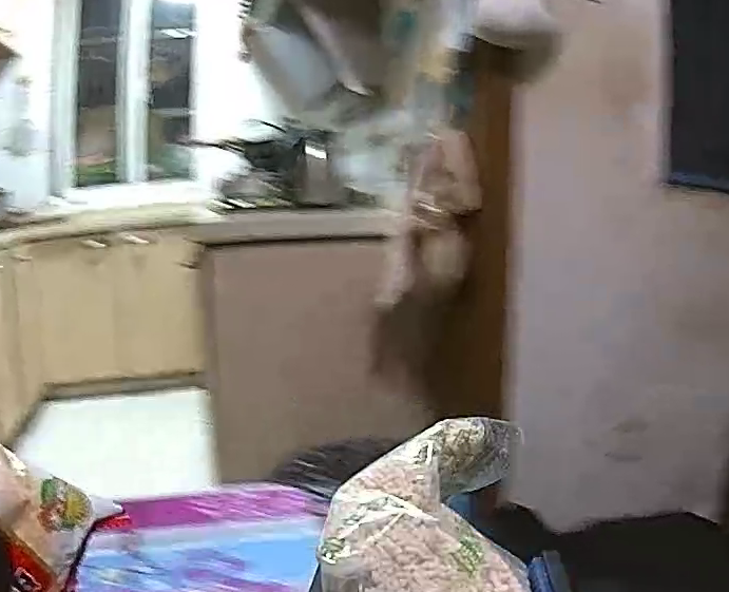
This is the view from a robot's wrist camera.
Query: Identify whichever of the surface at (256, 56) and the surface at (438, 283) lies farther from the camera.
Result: surface at (256, 56)
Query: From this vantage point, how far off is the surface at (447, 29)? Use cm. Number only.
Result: 120
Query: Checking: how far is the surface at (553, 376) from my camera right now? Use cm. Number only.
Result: 128
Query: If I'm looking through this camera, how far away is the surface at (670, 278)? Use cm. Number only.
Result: 132
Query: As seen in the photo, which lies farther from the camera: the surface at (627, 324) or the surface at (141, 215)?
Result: surface at (141, 215)
